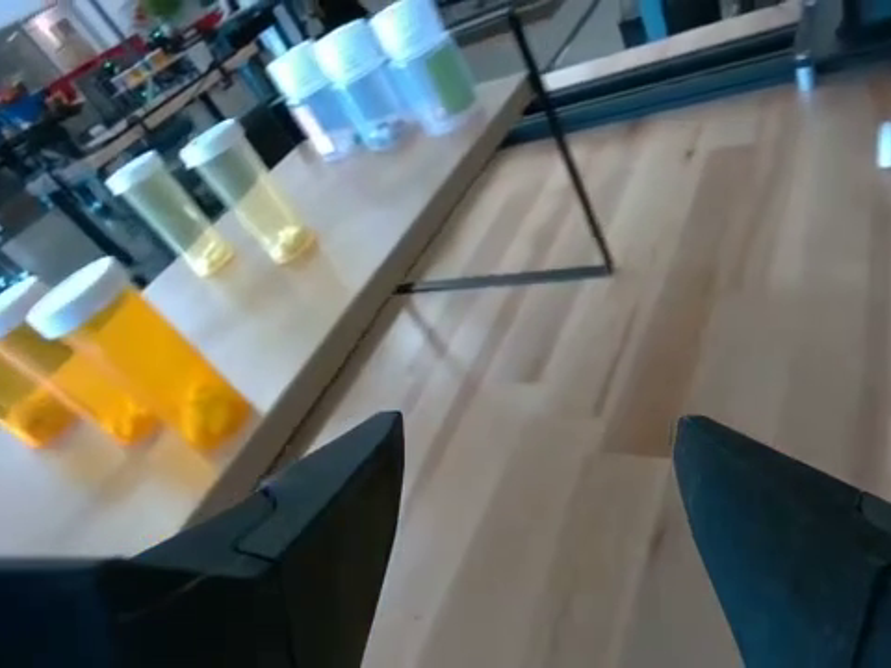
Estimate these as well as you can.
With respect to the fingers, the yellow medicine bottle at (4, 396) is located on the left.
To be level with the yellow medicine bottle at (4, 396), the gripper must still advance 12.2 centimeters.
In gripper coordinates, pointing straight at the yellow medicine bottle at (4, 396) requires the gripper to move down.
